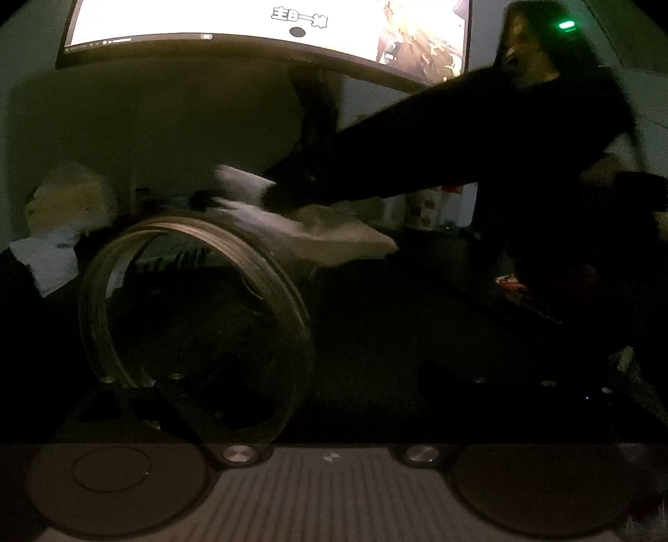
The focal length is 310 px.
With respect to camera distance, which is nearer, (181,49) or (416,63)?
(181,49)

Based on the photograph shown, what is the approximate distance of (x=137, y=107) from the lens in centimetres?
44.6

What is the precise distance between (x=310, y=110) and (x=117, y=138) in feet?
1.314

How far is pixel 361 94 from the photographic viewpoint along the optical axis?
2.032 feet

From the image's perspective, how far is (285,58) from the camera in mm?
308

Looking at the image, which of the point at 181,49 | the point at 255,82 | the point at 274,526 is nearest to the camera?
the point at 274,526

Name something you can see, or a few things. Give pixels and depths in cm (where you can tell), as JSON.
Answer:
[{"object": "dark desk", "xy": [397, 316], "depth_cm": 27.5}, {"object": "pale stuffed toy", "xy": [70, 204], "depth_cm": 34.7}, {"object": "black sleeve", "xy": [439, 146]}, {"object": "lit monitor", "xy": [259, 21]}, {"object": "pale tissue", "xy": [317, 233]}, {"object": "clear glass container", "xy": [196, 321]}]

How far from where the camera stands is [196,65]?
44.4 centimetres

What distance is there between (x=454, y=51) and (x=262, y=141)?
411 millimetres

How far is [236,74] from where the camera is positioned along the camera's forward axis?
1.584 ft

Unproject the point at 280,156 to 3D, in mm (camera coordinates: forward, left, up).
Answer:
(594, 103, 281)

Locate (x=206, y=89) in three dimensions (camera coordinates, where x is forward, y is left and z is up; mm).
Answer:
(478, 241, 394)

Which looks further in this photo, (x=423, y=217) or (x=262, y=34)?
(x=423, y=217)

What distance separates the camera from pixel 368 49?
341 millimetres

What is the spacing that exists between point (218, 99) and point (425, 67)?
38.3cm

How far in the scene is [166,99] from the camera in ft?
1.510

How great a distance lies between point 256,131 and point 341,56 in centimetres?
27.8

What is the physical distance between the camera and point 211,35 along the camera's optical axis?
0.252m
